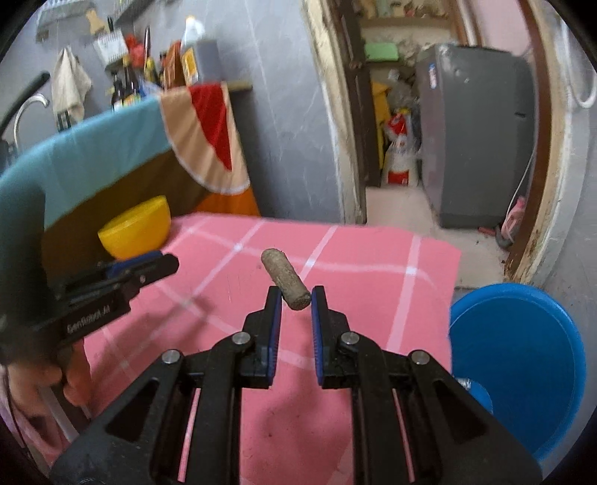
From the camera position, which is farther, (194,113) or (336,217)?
(336,217)

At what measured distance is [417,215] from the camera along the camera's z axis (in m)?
1.083

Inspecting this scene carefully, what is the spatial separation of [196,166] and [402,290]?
1.498ft

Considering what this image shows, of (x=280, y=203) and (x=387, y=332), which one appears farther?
(x=280, y=203)

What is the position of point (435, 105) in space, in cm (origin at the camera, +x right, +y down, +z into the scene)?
(59.9, -56.1, 71.4)

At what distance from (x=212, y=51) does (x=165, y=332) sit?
0.587 meters

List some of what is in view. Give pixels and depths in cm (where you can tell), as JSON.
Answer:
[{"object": "brown cork-like cylinder", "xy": [286, 284], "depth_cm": 12.0}, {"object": "blue tub", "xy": [522, 358]}]

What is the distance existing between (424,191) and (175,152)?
4.301ft

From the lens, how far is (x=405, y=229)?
40.08 inches

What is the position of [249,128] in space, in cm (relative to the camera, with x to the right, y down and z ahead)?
(-13.6, -33.1, 63.0)

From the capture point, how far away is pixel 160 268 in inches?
6.07

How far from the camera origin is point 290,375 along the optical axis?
139mm

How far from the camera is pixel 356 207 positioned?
2.272ft

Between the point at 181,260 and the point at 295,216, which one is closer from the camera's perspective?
the point at 181,260

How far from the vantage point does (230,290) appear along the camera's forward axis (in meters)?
0.231

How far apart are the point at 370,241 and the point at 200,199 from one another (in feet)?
1.280

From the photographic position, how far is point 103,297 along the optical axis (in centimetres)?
9.2

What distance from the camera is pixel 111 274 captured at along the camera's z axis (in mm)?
145
